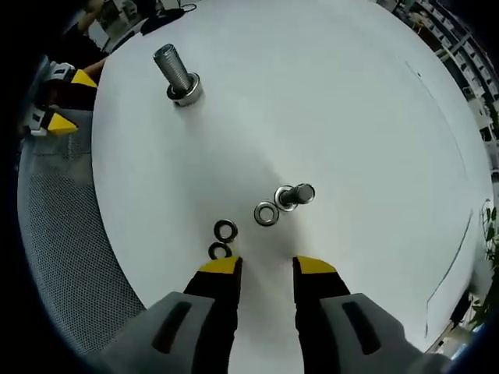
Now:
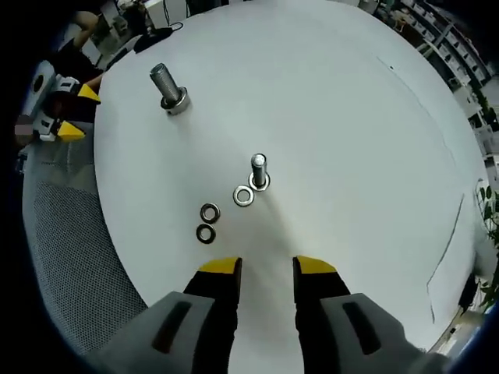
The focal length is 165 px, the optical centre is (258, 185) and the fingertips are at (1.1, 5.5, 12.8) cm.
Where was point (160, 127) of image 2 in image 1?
[166, 119]
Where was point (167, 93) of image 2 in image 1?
[175, 80]
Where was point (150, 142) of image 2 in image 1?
[154, 138]
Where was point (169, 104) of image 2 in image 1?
[177, 93]
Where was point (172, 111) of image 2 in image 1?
[181, 101]
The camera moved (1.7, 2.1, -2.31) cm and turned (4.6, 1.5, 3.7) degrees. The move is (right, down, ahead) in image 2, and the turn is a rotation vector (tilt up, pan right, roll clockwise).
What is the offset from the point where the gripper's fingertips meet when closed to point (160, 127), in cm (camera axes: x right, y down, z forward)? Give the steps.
Same point in image 1: (166, 119)
Lens distortion: too large to triangulate
Depth by eye ~ 16.7 cm
Right of the camera ~ -12.1 cm
Down from the camera ~ -7.2 cm
Offset = (right, down, depth) - fingertips = (-12.1, -7.2, 16.7) - (1.1, 5.5, 12.8) = (-13.2, -12.7, 3.9) cm
Would the fingertips close on that exact spot? no
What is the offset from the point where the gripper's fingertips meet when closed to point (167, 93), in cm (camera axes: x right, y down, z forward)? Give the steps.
Same point in image 1: (175, 80)
Lens distortion: too large to triangulate
Depth by eye ~ 14.0 cm
Right of the camera ~ -10.1 cm
Down from the camera ~ -10.3 cm
Offset = (right, down, depth) - fingertips = (-10.1, -10.3, 14.0) - (1.1, 5.5, 12.8) = (-11.2, -15.8, 1.2) cm
Would the fingertips close on that exact spot? no
